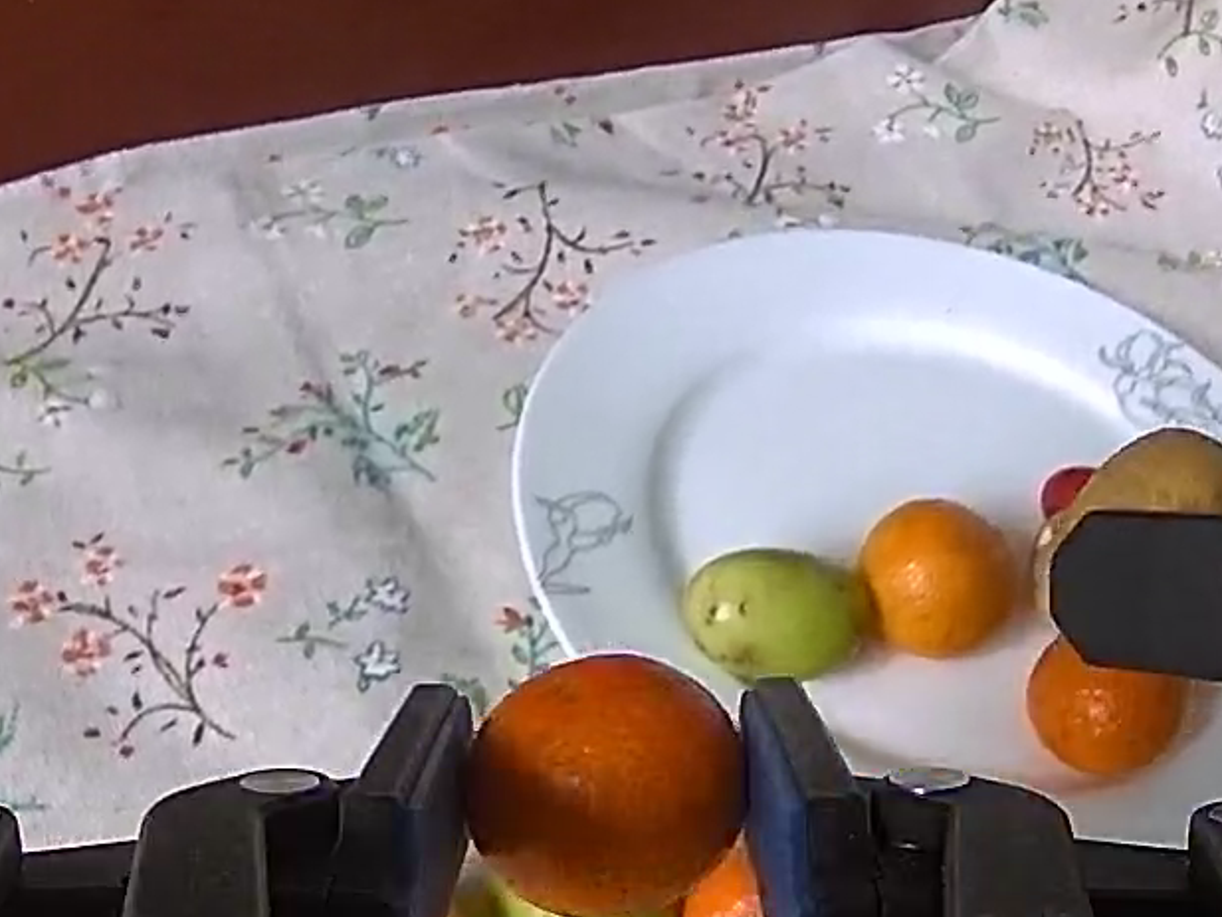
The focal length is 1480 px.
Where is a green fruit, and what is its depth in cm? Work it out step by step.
Location: (763, 616)
Edge pixels: (682, 614), (872, 614)
Size in pixels = 872 - 682 = 190 px
Physical size ≈ 3.8 cm
Depth = focal length * physical size / size in pixels = 1480 * 3.8 / 190 = 29.6 cm
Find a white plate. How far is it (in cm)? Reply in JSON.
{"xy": [763, 393], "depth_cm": 36.7}
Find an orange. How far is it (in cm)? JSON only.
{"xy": [609, 777], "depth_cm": 13.7}
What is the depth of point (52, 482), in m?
0.319
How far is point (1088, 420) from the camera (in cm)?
37.7
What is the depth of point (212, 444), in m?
0.331
